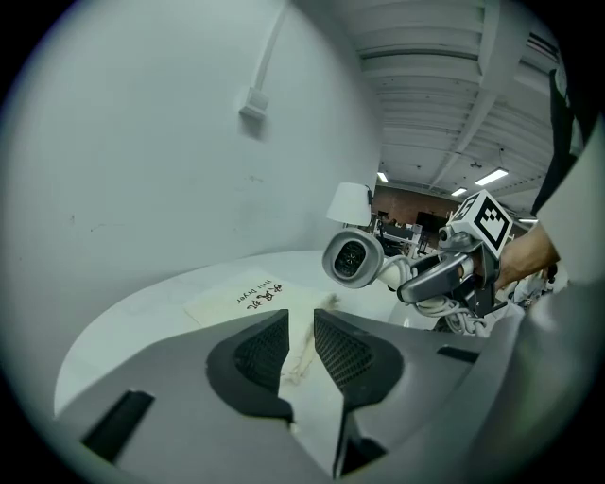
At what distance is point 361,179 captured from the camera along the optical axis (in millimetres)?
1328

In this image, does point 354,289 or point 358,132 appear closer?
point 354,289

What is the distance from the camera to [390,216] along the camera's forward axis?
4539 mm

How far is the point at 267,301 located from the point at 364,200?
0.513 meters

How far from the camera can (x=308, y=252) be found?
0.722 m

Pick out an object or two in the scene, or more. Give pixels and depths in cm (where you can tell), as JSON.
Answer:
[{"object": "tabletop", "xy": [142, 303]}, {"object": "bag", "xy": [249, 295], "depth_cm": 29.0}, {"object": "hair dryer", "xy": [352, 259]}]

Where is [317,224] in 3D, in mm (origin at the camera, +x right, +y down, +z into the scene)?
(92, -111, 909)

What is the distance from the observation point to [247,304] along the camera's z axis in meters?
0.266

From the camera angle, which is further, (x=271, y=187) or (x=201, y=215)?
(x=271, y=187)

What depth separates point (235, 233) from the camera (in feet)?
1.630

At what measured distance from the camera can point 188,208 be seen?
34.5cm

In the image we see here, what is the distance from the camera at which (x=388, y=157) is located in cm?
318.1

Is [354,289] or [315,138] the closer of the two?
[354,289]

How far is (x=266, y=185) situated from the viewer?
53.7 centimetres

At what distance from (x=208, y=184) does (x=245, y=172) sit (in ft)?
0.450

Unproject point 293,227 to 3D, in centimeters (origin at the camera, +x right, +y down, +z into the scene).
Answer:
(-4.9, -7.5, 74.1)

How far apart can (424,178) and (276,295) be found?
5.692m

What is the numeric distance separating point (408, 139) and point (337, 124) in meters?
2.597
